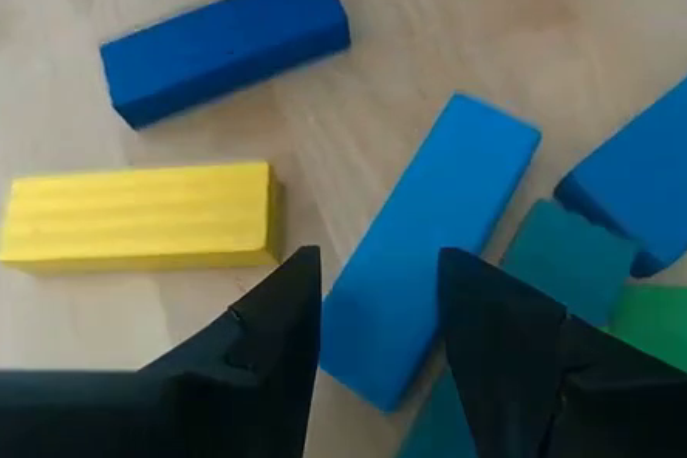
The dark blue bar seen at (225, 45) is roughly 3 centimetres across.
The yellow bar seen at (140, 215) and the light blue bar seen at (370, 355) are 7 centimetres apart.
The longest visible dimension of the dark blue bar seen at (225, 45) is 7 centimetres.
Seen from the camera, the light blue bar seen at (370, 355) lies at a depth of 11 centimetres.
